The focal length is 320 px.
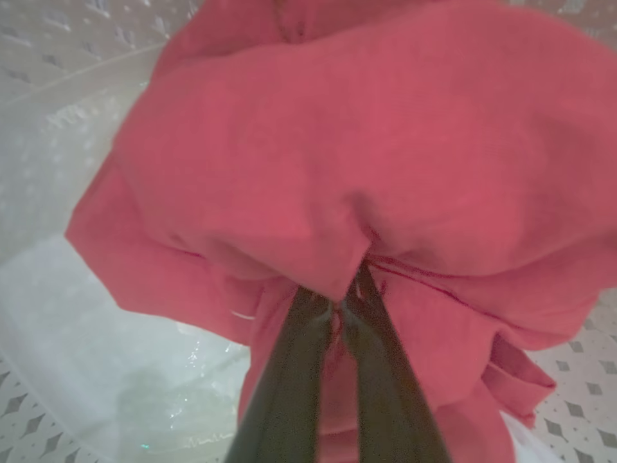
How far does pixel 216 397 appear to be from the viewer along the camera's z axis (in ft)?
0.57

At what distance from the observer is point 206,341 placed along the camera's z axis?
0.16 m

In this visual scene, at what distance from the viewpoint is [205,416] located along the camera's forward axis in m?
0.18

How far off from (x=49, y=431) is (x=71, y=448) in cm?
1.4

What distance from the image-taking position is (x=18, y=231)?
139mm

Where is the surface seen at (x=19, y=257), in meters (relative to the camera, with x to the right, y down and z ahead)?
(-0.121, 0.011, 0.143)

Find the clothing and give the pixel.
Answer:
(401, 161)

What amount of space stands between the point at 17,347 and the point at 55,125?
0.10 m

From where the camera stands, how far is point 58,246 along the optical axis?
14.3 centimetres

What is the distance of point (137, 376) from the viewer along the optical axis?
16.5cm

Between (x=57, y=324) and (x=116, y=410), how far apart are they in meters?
0.05

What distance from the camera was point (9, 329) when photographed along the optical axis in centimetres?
14.9

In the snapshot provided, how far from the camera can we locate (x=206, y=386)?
0.564 feet

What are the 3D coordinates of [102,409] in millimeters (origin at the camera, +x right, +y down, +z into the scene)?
(-101, 88, 166)

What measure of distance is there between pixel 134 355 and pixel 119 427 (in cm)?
4.3
